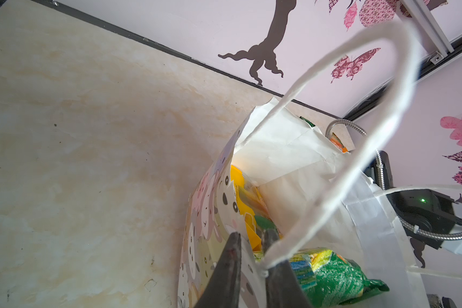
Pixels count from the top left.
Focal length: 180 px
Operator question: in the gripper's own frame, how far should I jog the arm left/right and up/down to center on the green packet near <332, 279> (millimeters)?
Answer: 72 mm to the right, 87 mm down
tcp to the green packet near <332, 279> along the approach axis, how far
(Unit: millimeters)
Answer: 29 mm
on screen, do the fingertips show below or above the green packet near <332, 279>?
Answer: above
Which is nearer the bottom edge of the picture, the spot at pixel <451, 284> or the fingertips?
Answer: the spot at pixel <451, 284>
